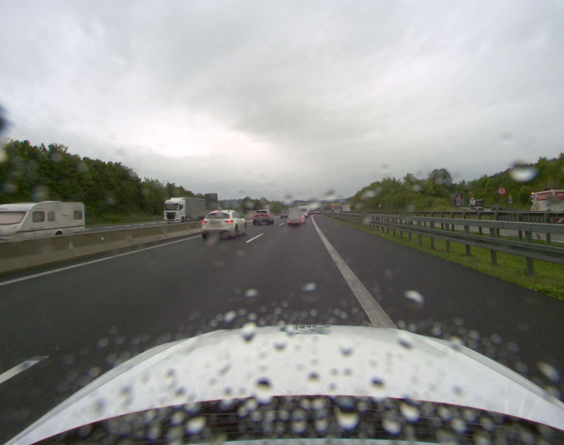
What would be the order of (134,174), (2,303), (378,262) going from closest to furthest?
(2,303), (378,262), (134,174)

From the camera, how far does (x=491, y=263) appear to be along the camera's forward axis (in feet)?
26.7

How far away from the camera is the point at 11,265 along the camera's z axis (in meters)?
8.62

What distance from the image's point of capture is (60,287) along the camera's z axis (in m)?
6.75

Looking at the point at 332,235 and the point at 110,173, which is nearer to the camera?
the point at 332,235

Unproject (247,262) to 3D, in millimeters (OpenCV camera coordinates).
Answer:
(-1021, 1205, 9768)

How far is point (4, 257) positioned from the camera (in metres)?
8.56

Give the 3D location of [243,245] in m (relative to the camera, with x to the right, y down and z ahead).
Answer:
(-1.65, 1.01, 13.91)

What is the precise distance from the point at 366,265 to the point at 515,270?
3594 millimetres

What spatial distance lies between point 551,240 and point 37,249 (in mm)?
17448

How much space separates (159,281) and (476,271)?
7.35 meters

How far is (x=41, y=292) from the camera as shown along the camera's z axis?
21.0 feet

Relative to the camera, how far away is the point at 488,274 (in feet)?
22.2

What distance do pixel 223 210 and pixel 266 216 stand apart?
16817 millimetres

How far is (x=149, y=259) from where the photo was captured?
10.4m

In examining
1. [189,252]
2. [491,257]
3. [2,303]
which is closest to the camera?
[2,303]

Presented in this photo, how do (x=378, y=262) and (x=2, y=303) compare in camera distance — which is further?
(x=378, y=262)

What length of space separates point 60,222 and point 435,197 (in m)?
55.7

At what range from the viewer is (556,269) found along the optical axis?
7978mm

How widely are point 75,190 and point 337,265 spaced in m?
54.3

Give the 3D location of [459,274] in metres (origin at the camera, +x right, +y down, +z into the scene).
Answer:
(4.13, 1.18, 6.90)

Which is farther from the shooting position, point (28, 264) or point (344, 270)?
point (28, 264)

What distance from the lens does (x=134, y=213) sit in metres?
70.8
